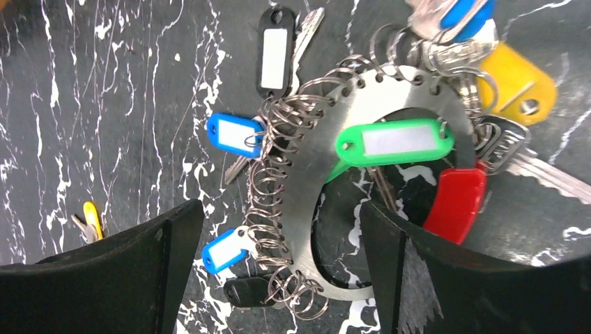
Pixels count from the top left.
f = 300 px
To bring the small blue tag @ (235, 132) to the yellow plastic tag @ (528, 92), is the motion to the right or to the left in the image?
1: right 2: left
1: right
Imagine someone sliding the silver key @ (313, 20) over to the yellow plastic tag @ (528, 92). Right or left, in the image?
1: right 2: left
1: right
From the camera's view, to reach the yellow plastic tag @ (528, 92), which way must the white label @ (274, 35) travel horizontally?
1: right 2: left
1: right
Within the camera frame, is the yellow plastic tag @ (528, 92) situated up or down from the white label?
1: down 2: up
1: down
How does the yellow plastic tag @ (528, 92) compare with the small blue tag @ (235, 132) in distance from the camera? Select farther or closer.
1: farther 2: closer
2: closer
